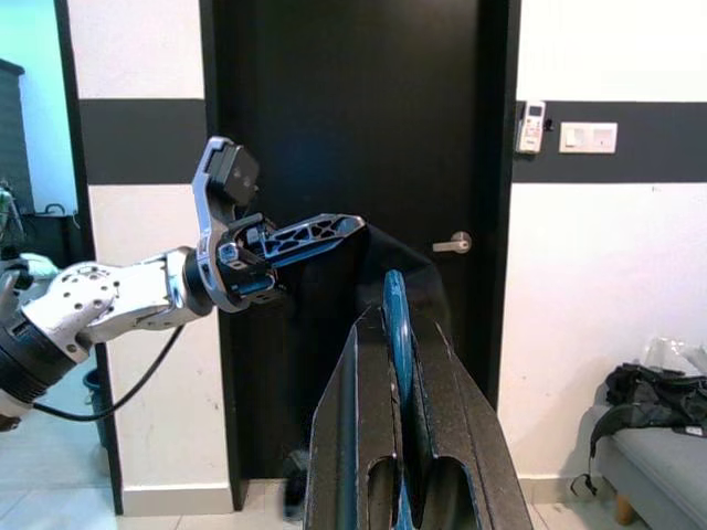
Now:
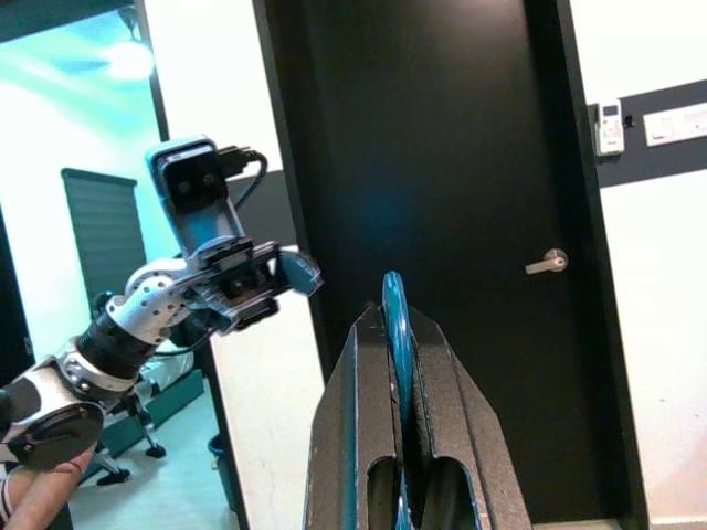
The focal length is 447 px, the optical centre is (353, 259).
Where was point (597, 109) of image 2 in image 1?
[524, 107]
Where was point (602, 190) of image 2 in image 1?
[514, 185]
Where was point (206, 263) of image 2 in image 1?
moved
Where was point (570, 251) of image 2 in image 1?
[475, 236]
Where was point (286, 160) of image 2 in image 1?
[209, 90]
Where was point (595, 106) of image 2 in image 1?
[523, 103]
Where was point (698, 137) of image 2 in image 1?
[601, 153]
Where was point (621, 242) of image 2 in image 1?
[520, 236]
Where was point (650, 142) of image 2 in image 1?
[561, 149]
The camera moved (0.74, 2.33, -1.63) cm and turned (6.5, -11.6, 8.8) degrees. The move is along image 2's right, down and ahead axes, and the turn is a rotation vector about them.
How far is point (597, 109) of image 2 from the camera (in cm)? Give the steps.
Same point in image 1: (524, 107)
Lens distortion: small
With the camera's turn undone = (524, 107) rotated by (-6.5, 11.6, -8.8) degrees = (605, 117)
Disparity in x = 605 - 597 = 8 px, too small to triangulate
Estimated depth ≈ 103.5 cm
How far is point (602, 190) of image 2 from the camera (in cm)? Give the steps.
Same point in image 1: (514, 185)
Lens distortion: small
With the camera's turn undone = (514, 185) rotated by (-6.5, 11.6, -8.8) degrees = (611, 199)
Disparity in x = 611 - 602 = 9 px, too small to triangulate
Estimated depth ≈ 106.4 cm
